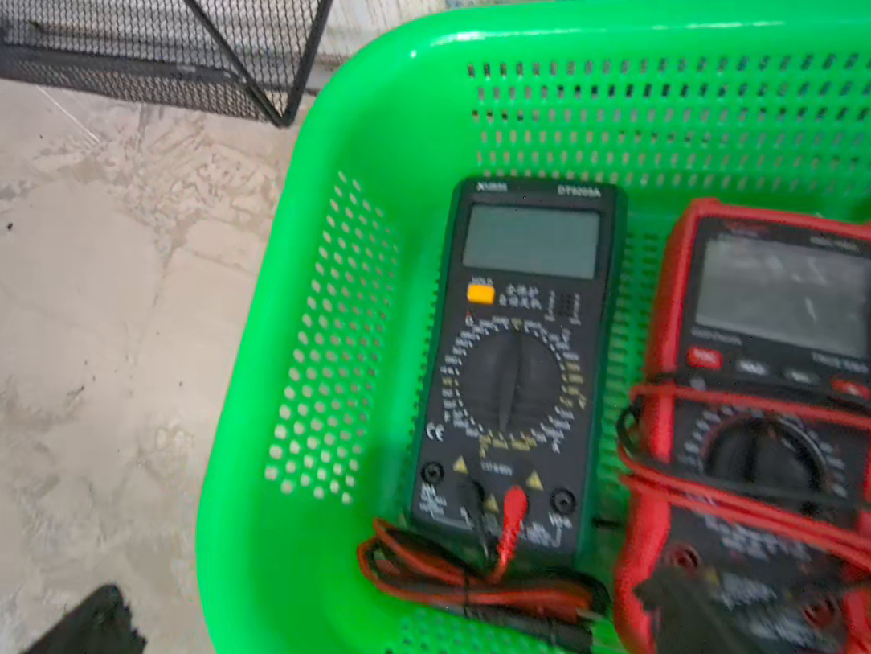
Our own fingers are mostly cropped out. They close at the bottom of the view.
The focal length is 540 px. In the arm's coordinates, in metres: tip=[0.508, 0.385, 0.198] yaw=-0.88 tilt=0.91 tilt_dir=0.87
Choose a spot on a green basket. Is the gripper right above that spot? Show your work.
Green basket: at (853, 99)
Going straight down, the gripper lands at: (470, 598)
Error right in the picture ≈ 0.169 m
Error up in the picture ≈ 0.174 m
Picture right, in the arm's axes = (cos(yaw), sin(yaw)) = (cos(-0.88), sin(-0.88)) = (0.637, -0.771)
Picture up, in the arm's axes = (-sin(yaw), cos(yaw)) = (0.771, 0.637)
Move = error right × picture right + error up × picture up = 0.169 × (0.637, -0.771) + 0.174 × (0.771, 0.637) = (0.242, -0.019) m
Goal = tip + move = (0.508, 0.385) + (0.242, -0.019) = (0.750, 0.366) m
Distance to move = √(0.242² + (-0.019)²) = 0.243 m
Lined up (within 0.02 m)? 0.243 ≥ 0.02, so no
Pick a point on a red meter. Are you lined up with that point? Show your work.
Red meter: at (762, 430)
Going straight down, the gripper lands at: (470, 598)
Error right in the picture ≈ 0.109 m
Error up in the picture ≈ 0.052 m
Picture right, in the arm's axes = (cos(yaw), sin(yaw)) = (cos(-0.88), sin(-0.88)) = (0.637, -0.771)
Picture up, in the arm's axes = (-sin(yaw), cos(yaw)) = (0.771, 0.637)
Move = error right × picture right + error up × picture up = 0.109 × (0.637, -0.771) + 0.052 × (0.771, 0.637) = (0.110, -0.051) m
Goal = tip + move = (0.508, 0.385) + (0.110, -0.051) = (0.618, 0.334) m
Distance to move = √(0.110² + (-0.051)²) = 0.121 m
Lined up (within 0.02 m)? 0.121 ≥ 0.02, so no
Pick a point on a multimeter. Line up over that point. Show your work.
Multimeter: at (532, 257)
Going straight down, the gripper lands at: (470, 598)
Error right in the picture ≈ 0.038 m
Error up in the picture ≈ 0.140 m
Picture right, in the arm's axes = (cos(yaw), sin(yaw)) = (cos(-0.88), sin(-0.88)) = (0.637, -0.771)
Picture up, in the arm's axes = (-sin(yaw), cos(yaw)) = (0.771, 0.637)
Move = error right × picture right + error up × picture up = 0.038 × (0.637, -0.771) + 0.140 × (0.771, 0.637) = (0.132, 0.060) m
Goal = tip + move = (0.508, 0.385) + (0.132, 0.060) = (0.640, 0.445) m
Distance to move = √(0.132² + 0.060²) = 0.145 m
Already lined up (within 0.02 m)? 0.145 ≥ 0.02, so no
